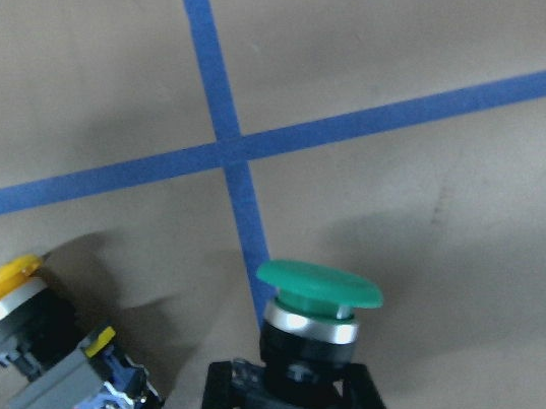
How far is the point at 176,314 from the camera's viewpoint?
0.18 metres

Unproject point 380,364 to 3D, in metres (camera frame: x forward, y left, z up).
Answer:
(0.184, -0.042, -0.063)

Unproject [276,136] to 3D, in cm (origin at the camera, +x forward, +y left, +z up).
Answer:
(18.4, -0.1, 2.7)

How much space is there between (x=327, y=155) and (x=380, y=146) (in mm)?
21

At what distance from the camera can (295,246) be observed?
0.603ft

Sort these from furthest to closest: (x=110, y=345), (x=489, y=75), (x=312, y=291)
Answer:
(x=489, y=75), (x=110, y=345), (x=312, y=291)

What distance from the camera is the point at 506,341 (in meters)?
0.19

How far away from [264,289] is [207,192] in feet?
0.14

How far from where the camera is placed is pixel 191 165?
18.3 cm

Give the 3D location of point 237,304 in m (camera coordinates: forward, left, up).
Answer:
(0.183, 0.014, -0.039)

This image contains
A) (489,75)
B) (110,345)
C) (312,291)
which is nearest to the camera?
(312,291)

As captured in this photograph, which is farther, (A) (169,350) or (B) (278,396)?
(A) (169,350)

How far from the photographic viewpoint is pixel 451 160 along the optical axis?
7.36 inches

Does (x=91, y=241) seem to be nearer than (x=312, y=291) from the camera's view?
No

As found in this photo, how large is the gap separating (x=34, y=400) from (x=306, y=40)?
0.16 m

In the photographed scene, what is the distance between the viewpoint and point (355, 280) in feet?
0.47

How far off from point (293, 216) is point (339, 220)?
18 millimetres

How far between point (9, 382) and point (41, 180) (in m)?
0.08

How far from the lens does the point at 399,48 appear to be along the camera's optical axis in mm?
187

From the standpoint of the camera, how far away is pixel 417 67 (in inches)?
7.37

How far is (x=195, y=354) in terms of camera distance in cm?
18.2

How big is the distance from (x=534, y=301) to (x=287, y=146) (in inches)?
4.53

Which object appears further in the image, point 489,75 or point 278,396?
point 489,75
